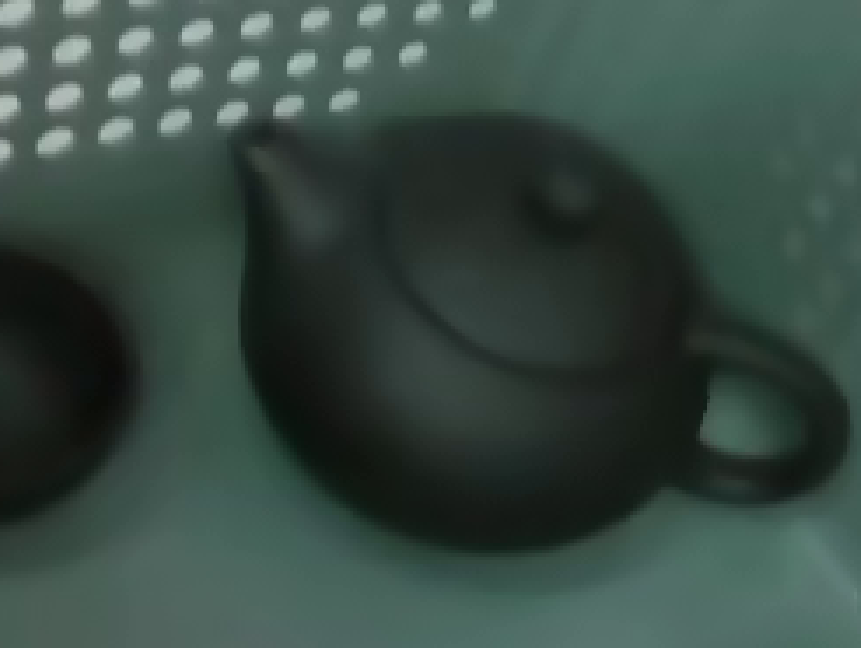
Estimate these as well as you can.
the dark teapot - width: 3.3in
